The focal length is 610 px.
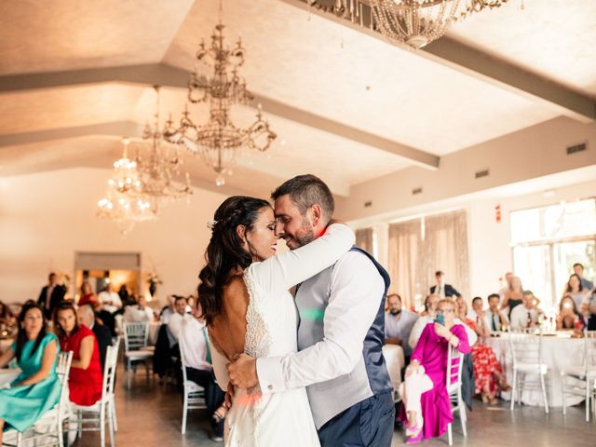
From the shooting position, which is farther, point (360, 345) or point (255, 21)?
point (255, 21)

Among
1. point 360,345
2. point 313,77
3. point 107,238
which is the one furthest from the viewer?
point 107,238

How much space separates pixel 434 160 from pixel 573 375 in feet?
18.8

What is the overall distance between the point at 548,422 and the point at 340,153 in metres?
7.40

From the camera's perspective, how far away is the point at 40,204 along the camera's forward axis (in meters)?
16.6

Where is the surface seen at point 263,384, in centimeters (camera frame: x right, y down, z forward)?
(-10, 45, 169)

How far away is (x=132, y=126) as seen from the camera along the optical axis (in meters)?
13.5

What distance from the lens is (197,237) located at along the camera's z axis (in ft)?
58.7

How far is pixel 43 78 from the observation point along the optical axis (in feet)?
27.9

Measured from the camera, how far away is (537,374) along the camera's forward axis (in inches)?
283

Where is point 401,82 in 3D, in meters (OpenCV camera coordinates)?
(1.47, -1.99, 8.60)

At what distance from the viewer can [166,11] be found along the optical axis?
7688 mm

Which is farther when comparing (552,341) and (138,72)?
(138,72)

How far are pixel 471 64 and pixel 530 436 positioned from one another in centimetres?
430

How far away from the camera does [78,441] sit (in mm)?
5613

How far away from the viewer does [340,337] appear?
64.9 inches

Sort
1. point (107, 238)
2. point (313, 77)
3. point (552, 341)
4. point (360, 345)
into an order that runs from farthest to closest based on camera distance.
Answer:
point (107, 238) > point (313, 77) > point (552, 341) > point (360, 345)

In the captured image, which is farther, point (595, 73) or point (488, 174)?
point (488, 174)

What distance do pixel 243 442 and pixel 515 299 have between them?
8584mm

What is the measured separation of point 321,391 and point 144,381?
8.51m

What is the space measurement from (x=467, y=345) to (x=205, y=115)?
7962 millimetres

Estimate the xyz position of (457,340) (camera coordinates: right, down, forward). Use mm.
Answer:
(1378, 1008, 5250)

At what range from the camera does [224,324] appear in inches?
72.0
